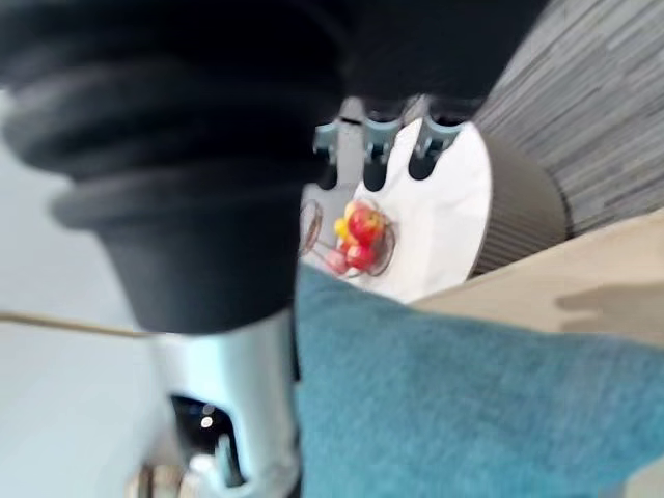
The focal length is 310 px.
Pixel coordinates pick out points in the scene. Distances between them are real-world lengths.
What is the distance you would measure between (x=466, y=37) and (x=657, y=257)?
0.194 meters

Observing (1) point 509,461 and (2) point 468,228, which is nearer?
(1) point 509,461

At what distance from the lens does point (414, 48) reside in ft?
0.216

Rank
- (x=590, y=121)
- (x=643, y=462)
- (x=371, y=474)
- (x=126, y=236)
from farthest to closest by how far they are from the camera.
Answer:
(x=590, y=121), (x=371, y=474), (x=643, y=462), (x=126, y=236)

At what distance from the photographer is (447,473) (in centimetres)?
14.3

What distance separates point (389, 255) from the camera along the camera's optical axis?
0.752 metres

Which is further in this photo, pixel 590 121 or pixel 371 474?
pixel 590 121

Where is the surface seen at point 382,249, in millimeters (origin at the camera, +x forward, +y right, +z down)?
(777, 146, -29)

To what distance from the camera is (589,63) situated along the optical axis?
733 millimetres

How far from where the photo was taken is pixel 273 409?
66mm

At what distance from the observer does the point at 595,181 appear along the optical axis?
66.3cm

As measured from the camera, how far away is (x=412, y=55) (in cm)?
6.8

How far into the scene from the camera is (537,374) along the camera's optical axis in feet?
0.489

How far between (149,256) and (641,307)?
23.4 cm

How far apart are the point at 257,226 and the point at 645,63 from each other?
3.189ft

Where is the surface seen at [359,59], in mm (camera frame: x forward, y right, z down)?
(67, 8, -43)

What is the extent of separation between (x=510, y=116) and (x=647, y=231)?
903 millimetres

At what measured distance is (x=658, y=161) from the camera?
571 mm

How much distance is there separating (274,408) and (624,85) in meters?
0.971

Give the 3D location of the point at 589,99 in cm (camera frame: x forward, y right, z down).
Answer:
(71.4, 61.7, -37.6)

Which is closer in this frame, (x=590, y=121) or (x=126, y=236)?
(x=126, y=236)

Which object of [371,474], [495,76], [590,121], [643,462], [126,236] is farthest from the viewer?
[590,121]

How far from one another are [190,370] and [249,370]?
1.1cm
